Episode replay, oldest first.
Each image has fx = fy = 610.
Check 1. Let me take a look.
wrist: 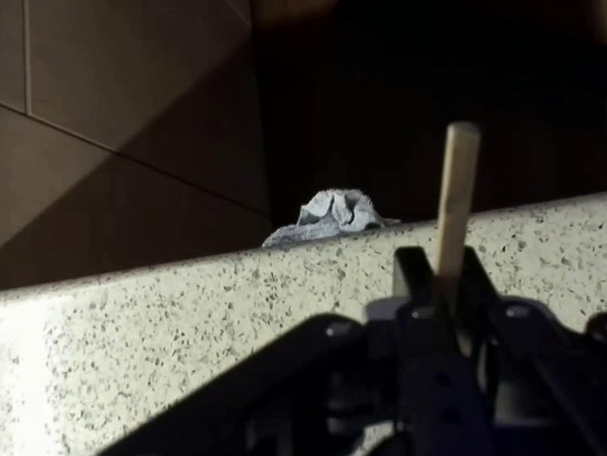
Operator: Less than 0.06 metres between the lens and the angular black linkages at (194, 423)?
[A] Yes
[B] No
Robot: B
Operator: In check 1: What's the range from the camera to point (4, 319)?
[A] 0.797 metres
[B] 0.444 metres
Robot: B
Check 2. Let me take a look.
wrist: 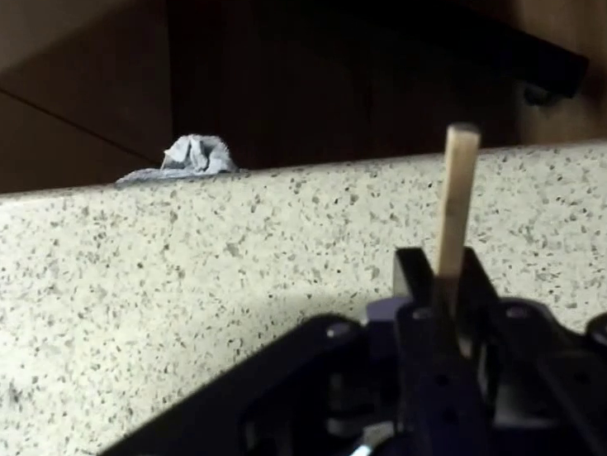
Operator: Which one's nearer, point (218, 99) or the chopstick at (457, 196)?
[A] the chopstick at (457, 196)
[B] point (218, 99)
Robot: A
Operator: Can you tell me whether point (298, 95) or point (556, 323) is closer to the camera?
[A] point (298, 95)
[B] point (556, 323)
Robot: B
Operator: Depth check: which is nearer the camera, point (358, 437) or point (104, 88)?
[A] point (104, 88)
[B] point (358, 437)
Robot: B
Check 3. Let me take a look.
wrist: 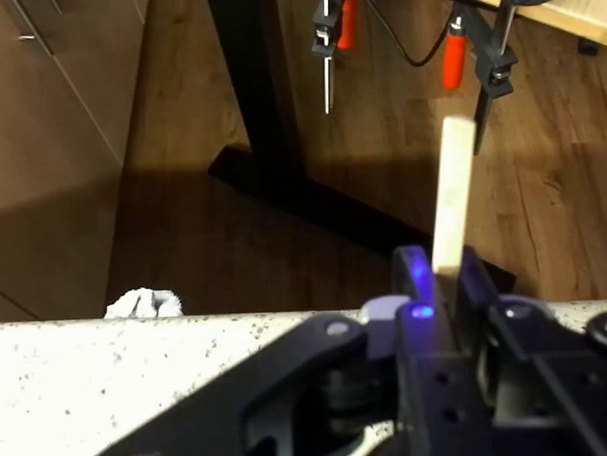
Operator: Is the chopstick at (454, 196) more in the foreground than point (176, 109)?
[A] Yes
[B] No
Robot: A
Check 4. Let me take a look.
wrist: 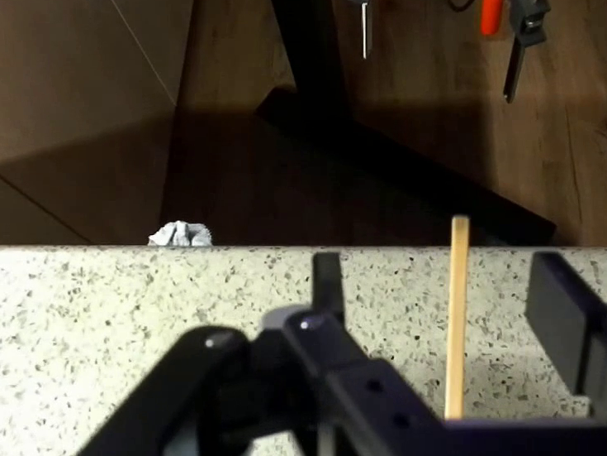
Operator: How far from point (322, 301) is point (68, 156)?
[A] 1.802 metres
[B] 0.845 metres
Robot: B
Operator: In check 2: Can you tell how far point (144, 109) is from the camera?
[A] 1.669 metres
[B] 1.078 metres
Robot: B
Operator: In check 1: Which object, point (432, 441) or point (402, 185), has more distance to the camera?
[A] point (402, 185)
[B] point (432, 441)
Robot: A
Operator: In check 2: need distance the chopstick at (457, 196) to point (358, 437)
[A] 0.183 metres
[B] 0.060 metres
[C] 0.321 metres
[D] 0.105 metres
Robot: B
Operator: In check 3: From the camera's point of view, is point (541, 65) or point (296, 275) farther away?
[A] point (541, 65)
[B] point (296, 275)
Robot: A
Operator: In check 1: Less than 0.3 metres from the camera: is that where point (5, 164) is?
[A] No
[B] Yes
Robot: A
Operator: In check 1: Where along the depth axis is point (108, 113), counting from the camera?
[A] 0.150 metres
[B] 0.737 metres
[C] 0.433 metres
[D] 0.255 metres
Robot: B
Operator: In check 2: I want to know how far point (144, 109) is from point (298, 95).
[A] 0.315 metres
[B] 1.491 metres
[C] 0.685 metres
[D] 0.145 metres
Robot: A
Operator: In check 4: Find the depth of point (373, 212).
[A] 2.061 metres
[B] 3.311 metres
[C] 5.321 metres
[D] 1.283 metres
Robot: D
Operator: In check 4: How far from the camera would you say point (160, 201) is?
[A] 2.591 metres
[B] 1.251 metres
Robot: B
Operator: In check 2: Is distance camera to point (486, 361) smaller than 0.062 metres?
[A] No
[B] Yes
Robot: A
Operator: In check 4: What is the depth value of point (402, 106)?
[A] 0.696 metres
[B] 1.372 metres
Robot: B
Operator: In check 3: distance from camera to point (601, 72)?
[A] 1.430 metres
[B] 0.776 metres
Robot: A
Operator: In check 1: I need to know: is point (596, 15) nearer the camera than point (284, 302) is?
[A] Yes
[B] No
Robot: B
